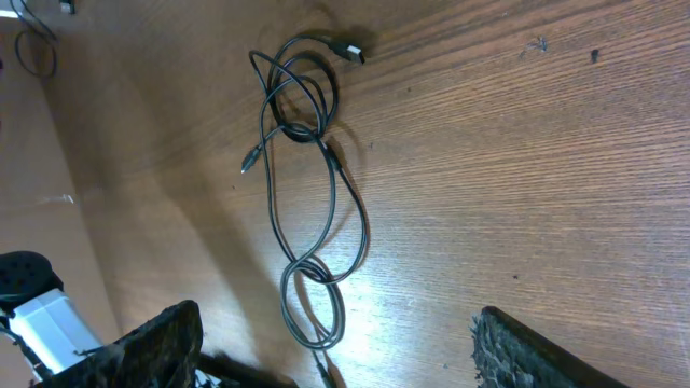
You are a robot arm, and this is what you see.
Operator: what is distance of the spot at pixel column 246, row 112 to the camera
Use centimetres. No need to be exact.
Robot: about 37 cm
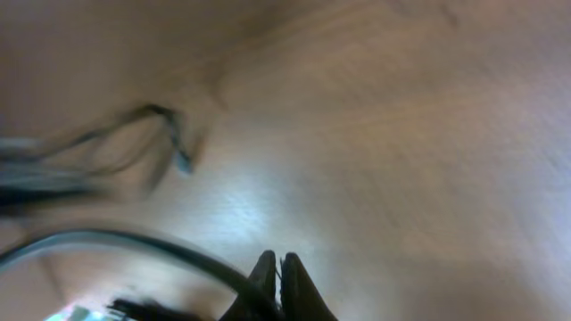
Operator: what is distance of the spot at pixel column 358, row 213 to the camera
Use centimetres. No need to be exact.
Robot: about 23 cm
